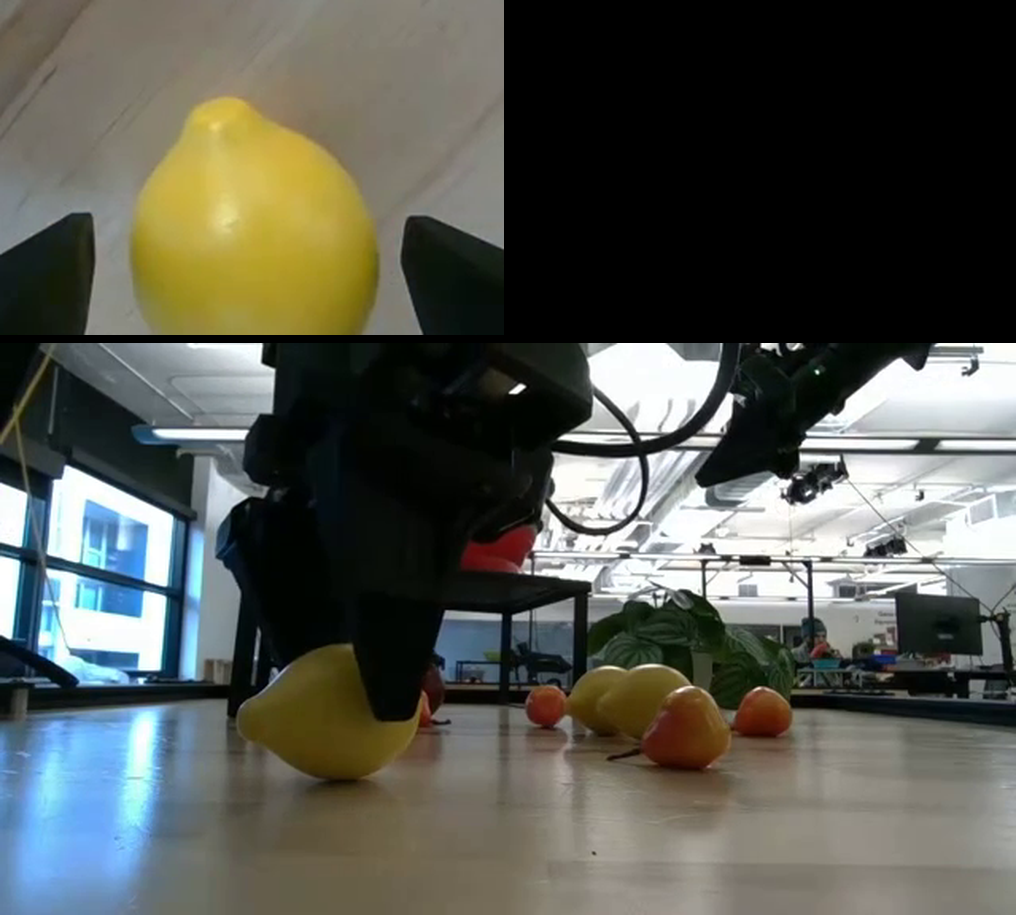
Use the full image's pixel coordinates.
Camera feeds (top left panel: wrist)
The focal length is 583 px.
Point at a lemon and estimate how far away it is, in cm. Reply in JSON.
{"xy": [253, 267], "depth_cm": 8.7}
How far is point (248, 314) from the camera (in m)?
0.089
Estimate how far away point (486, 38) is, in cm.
11.7
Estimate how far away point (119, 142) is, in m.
0.118
